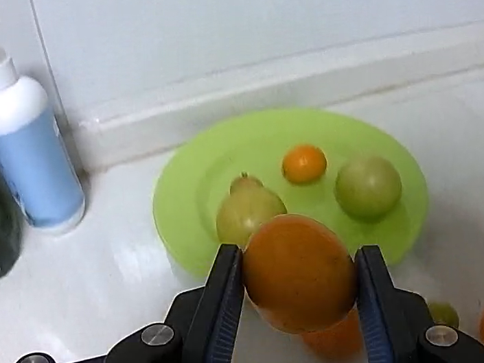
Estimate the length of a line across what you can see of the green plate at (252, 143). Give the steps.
Real size ≈ 22.3 cm
Opposite edges: (153, 200), (424, 180)
Size in the image = √((424 − 153)² + (200 − 180)²) = 272 px
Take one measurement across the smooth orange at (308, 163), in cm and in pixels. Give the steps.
Real size ≈ 3.8 cm
Opposite edges: (281, 168), (326, 160)
Size in the image = √((326 − 281)² + (168 − 160)²) = 46 px
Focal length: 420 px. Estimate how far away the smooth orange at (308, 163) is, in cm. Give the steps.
Distance from the camera = focal length × real size ÷ size in the image = 420 × 3.8 ÷ 46 = 34.7 cm
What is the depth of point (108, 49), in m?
0.344
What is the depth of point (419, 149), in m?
0.405
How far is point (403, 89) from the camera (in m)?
0.499
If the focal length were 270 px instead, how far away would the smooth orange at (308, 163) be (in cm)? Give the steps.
Distance from the camera = focal length × real size ÷ size in the image = 270 × 3.8 ÷ 46 = 22.3 cm
